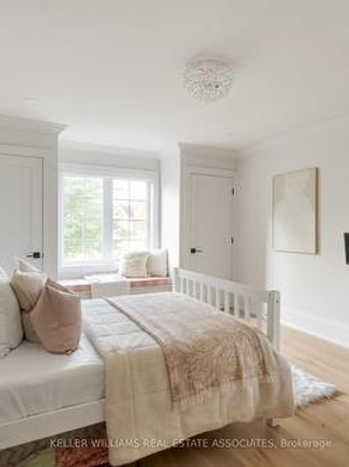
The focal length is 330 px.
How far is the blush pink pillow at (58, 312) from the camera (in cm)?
174.2
